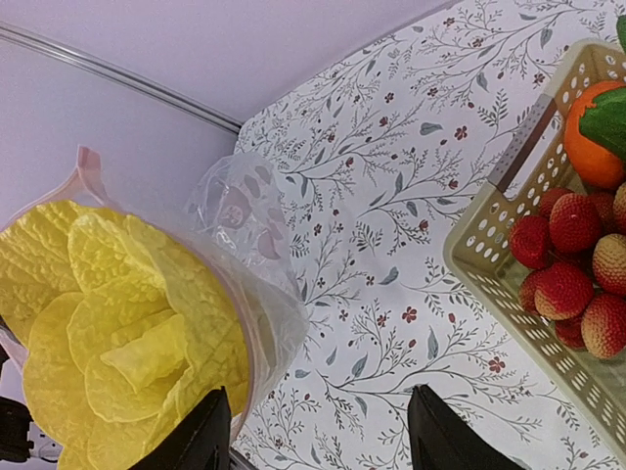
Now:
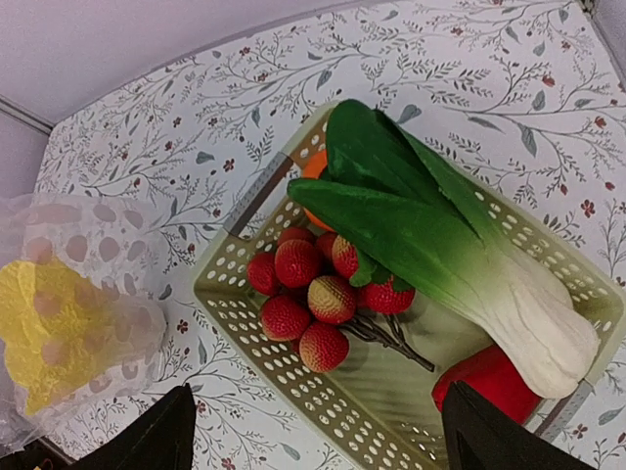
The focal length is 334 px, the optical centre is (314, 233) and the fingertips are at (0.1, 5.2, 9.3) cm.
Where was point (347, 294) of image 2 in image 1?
out of view
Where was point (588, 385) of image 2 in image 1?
out of view
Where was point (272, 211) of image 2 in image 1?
[535, 167]
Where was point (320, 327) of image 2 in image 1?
[609, 298]
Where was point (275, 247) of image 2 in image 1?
[535, 211]
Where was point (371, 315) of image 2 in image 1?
out of view
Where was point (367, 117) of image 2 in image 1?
out of view
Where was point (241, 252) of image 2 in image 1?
[503, 215]
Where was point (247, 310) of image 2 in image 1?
[503, 290]
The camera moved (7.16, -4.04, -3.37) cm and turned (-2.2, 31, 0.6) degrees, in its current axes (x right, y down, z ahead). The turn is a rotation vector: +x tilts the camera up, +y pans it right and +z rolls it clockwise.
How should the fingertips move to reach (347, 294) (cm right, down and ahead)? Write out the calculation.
Same point in image 1: out of view, so can't triangulate
Depth ≈ 24.1 cm
Right of the camera = (x − centre x) × depth ÷ focal length = (347 − 314) × 24.1 ÷ 334 = 2.4 cm
Down from the camera = (y − centre y) × depth ÷ focal length = (294 − 233) × 24.1 ÷ 334 = 4.4 cm
Offset = (right, down, depth) − fingertips = (2.4, 4.4, 24.1) − (0.1, 5.2, 9.3) = (2.3, -0.8, 14.8) cm
Is that point where the fingertips would close? no
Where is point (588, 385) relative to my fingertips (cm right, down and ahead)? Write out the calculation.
Same point in image 1: out of view, so can't triangulate
Depth ≈ 15.1 cm
Right of the camera ≈ 17.9 cm
Down from the camera ≈ 9.9 cm
Offset = (right, down, depth) − fingertips = (17.9, 9.9, 15.1) − (0.1, 5.2, 9.3) = (17.8, 4.7, 5.8) cm
Is that point where the fingertips would close? no
